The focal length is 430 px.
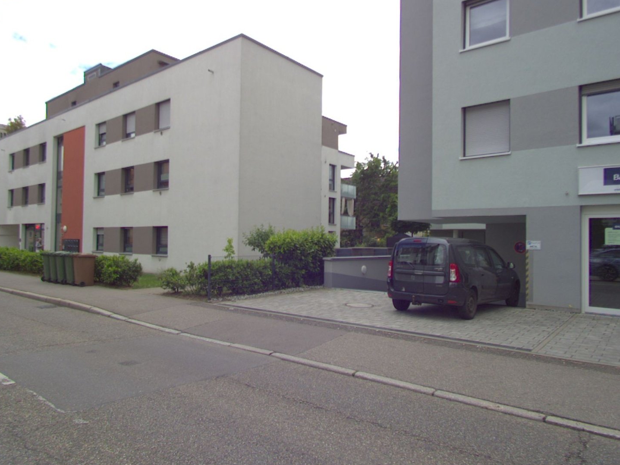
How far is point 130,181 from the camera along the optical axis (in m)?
22.6

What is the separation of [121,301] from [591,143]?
1144cm

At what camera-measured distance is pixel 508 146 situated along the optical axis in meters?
11.0

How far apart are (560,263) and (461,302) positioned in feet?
10.8

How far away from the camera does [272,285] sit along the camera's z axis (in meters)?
13.1

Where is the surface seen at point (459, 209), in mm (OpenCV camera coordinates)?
(3863, -587, 11483)

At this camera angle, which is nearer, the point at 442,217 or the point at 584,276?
the point at 584,276

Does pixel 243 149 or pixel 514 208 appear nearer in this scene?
pixel 514 208

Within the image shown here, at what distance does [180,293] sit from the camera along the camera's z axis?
1166 cm

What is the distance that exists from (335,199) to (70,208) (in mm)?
20588

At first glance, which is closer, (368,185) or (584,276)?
(584,276)

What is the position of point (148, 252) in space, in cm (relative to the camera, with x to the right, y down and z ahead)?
(-777, 97, 2019)

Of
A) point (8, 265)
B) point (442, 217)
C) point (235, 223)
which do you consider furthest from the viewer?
point (8, 265)

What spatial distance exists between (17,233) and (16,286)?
25660 millimetres

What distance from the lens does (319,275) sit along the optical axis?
14.7m

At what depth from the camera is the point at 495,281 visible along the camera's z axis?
11.0 m

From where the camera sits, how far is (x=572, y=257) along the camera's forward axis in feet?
32.9

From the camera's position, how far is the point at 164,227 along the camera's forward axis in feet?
63.6

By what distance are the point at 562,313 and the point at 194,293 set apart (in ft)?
28.8

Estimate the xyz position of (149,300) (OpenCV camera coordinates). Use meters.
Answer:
(-4.15, 1.70, 10.86)

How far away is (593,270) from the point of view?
10.1 m

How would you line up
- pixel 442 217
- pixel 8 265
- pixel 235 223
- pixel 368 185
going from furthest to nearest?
pixel 368 185
pixel 8 265
pixel 235 223
pixel 442 217

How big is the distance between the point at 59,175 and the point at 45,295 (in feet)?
62.8
